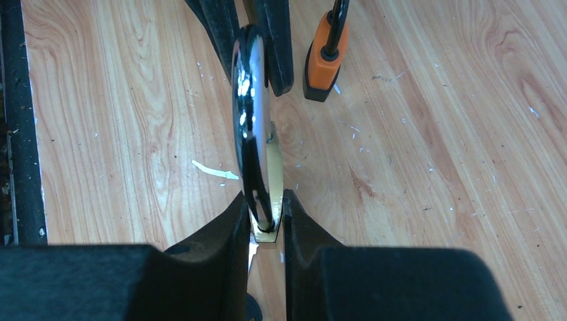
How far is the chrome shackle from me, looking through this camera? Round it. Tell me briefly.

The depth is 7cm.

